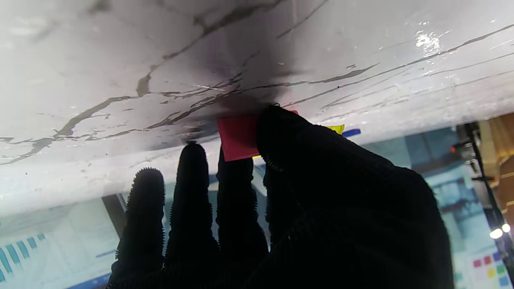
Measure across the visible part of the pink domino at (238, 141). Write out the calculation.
Real size ≈ 1.8 cm
Edge pixels: (236, 117), (241, 159)
Apparent size = √((241 - 236)² + (159 - 117)²) = 42 px
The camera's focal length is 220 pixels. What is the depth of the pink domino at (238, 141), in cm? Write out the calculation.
Depth = focal length × real size / apparent size = 220 × 1.8 / 42 = 9.4 cm
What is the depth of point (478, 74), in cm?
12.6
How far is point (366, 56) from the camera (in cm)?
7.2
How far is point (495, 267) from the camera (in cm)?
79.9
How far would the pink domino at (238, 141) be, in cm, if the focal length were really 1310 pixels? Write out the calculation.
Depth = focal length × real size / apparent size = 1310 × 1.8 / 42 = 56.1 cm
